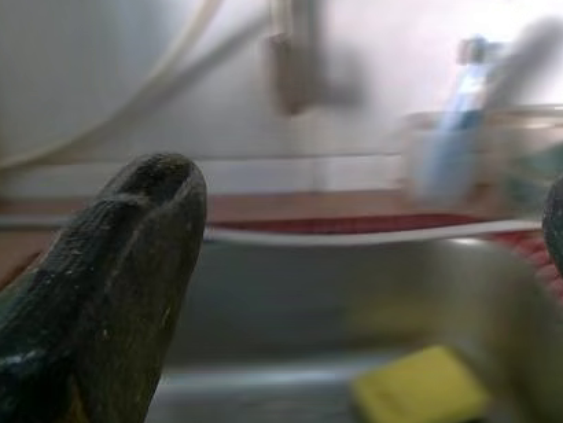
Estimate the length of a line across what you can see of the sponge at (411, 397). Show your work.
Actual size ≈ 10.2 cm
Endpoints: (362, 415), (472, 376)
Size in the image = sqrt((472 - 362)^2 + (415 - 376)^2) = 117 px
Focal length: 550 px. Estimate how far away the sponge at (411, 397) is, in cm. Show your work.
Distance = focal length * actual size / size in the image = 550 * 10.2 / 117 = 47.9 cm
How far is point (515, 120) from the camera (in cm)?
47.1
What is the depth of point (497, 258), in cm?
46.9
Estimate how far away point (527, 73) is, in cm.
54.5
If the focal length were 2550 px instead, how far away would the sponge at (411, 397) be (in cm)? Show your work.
Distance = focal length * actual size / size in the image = 2550 * 10.2 / 117 = 222.3 cm
